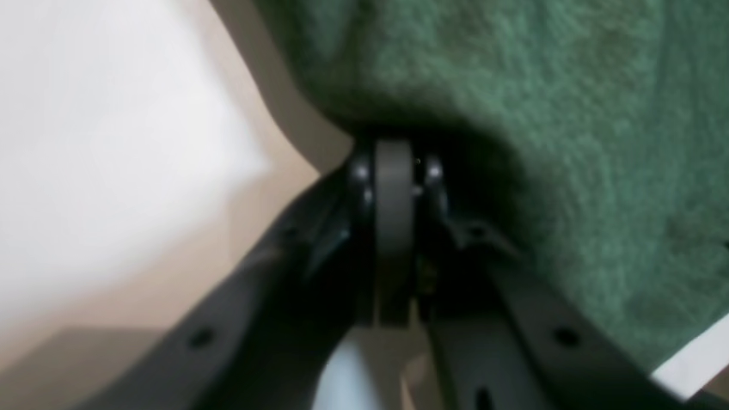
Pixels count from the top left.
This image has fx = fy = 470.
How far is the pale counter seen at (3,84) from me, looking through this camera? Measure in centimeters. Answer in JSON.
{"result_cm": 9.9}
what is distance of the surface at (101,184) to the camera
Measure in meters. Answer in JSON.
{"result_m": 0.104}
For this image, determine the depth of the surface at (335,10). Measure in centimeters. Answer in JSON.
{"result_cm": 10.4}
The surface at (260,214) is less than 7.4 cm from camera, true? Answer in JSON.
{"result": false}
